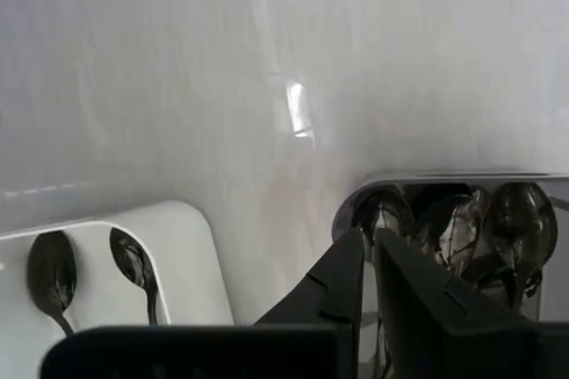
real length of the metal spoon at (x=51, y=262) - 54 millimeters
